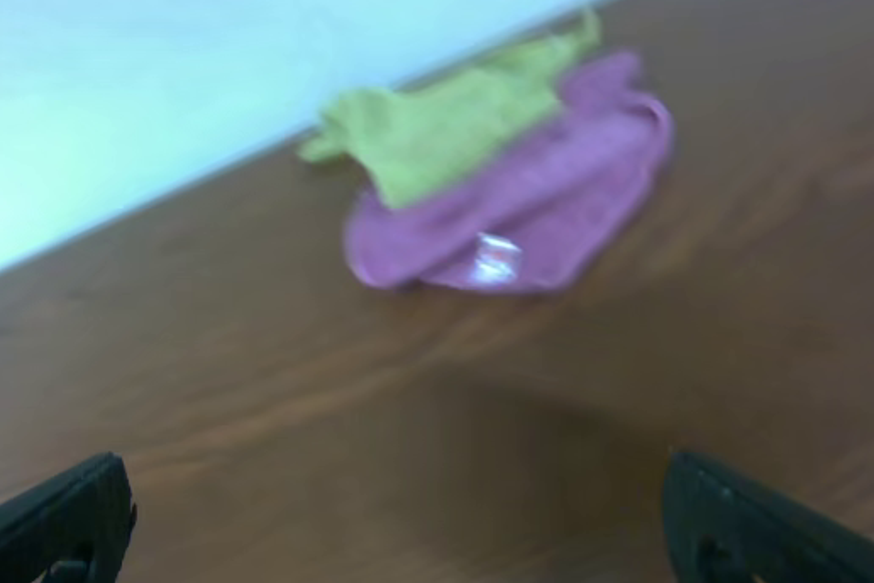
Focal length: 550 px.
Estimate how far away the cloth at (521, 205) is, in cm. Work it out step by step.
Physical span ≈ 21.3 cm
Endpoints: (380, 287), (670, 120)
Span in pixels = √((670 - 380)² + (287 - 120)²) = 335 px
Depth = focal length × physical span / span in pixels = 550 × 21.3 / 335 = 35.0 cm
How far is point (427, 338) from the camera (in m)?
0.33
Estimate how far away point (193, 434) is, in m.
0.34
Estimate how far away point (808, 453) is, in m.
0.22
